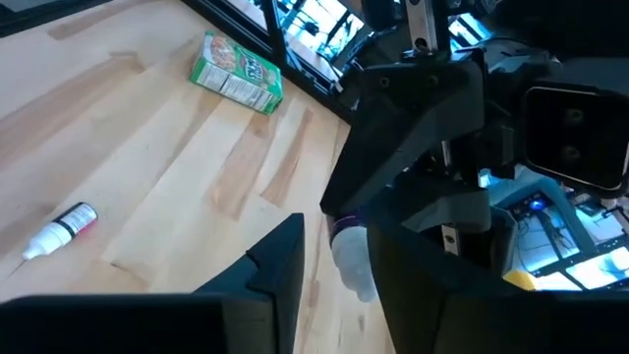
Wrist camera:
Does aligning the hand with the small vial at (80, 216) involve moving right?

No

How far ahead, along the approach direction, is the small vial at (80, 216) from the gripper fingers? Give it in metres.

Something like 0.111 metres.

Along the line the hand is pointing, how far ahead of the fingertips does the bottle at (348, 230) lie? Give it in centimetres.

0.7 centimetres more.

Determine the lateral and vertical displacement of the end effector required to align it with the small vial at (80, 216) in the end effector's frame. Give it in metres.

It's 0.182 metres left and 0.054 metres down in the gripper's frame.

